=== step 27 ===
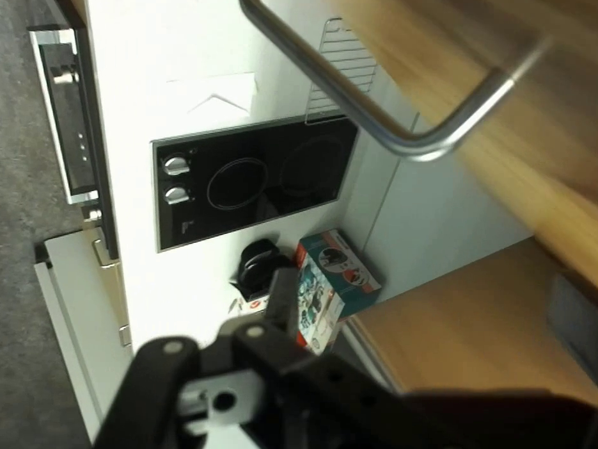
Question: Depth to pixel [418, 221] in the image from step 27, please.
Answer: Approx. 1.160 m

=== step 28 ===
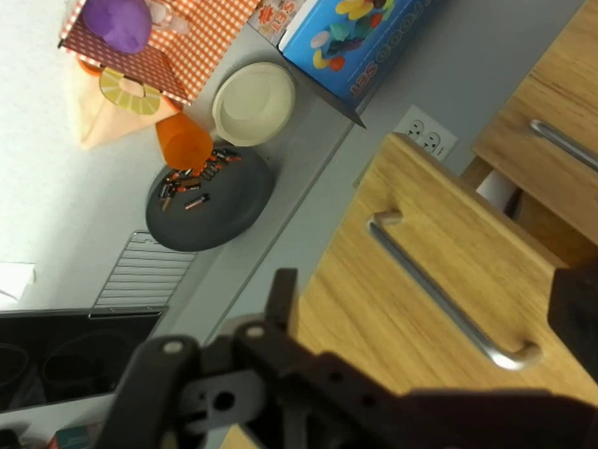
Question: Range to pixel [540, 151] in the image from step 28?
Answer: Approx. 0.297 m

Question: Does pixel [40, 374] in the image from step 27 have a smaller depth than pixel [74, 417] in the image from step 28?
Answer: Nope

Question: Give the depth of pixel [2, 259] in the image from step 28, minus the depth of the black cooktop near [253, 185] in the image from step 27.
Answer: -0.292 m

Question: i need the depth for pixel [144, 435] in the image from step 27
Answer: Approx. 0.085 m

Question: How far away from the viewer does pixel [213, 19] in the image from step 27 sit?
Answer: Approx. 0.766 m

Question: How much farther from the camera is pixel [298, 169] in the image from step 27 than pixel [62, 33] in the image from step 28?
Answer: 0.609 m

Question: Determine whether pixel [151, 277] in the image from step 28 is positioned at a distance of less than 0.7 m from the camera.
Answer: Nope

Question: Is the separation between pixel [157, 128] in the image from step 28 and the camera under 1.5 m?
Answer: Yep

